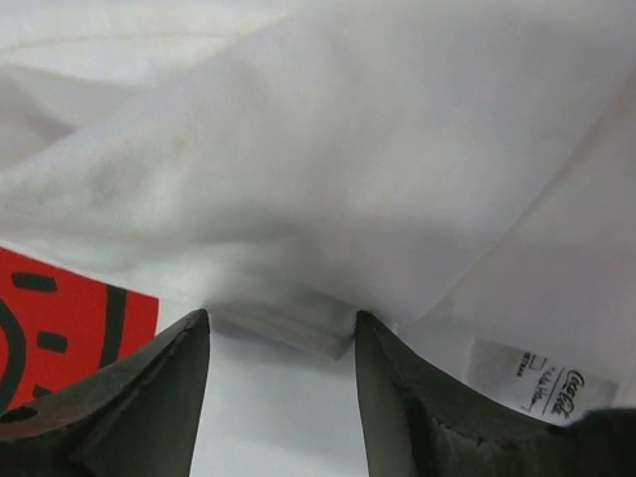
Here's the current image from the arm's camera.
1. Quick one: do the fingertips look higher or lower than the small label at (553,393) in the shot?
The fingertips are higher in the shot.
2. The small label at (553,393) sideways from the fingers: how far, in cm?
For the small label at (553,393): 8.3 centimeters right.
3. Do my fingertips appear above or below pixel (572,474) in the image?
In the image, the fingertips are above pixel (572,474).
